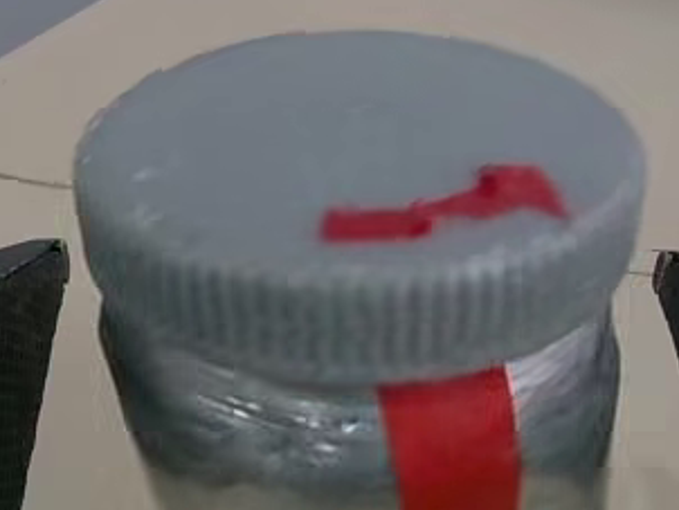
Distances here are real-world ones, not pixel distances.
Between point (542, 441) and point (486, 369), the distance is 1.1 centimeters.
The camera depth at point (531, 212) is 6.9 centimeters.
Point (163, 414) sits 7.4 centimeters from the camera.
From the viewpoint of this photo, point (486, 369) is 6.7 centimeters away.
Along the camera's viewing axis, point (327, 488) is 6.6 centimeters out.
Point (549, 275) has a depth from the camera of 6.8 centimeters.
From the lens, point (542, 441) is about 7.3 centimeters away.
